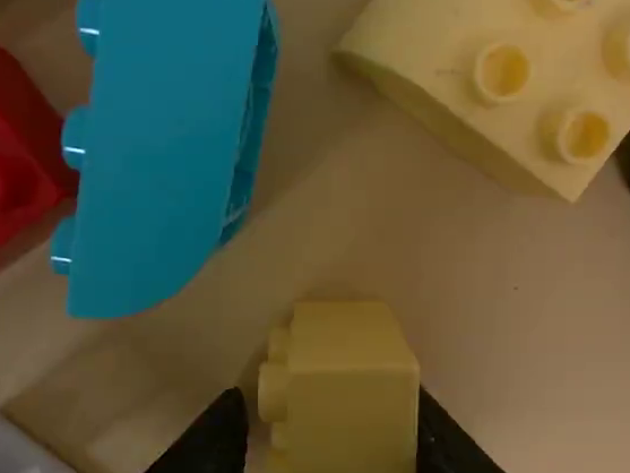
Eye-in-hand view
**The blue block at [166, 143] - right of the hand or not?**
Nope

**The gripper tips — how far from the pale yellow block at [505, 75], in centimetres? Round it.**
Approximately 7 cm

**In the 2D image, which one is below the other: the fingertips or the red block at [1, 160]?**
The fingertips

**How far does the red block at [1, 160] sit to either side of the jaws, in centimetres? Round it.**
5 cm to the left

